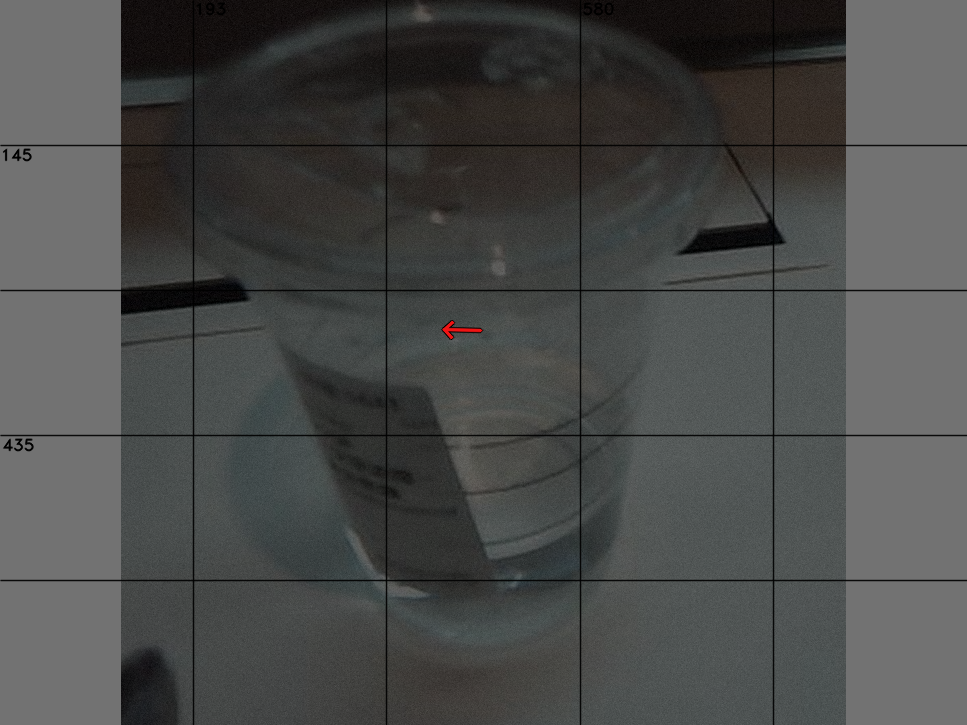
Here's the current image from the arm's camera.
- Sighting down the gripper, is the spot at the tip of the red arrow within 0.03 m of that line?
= Yes.
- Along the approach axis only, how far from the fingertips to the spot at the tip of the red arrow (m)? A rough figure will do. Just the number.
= 0.06
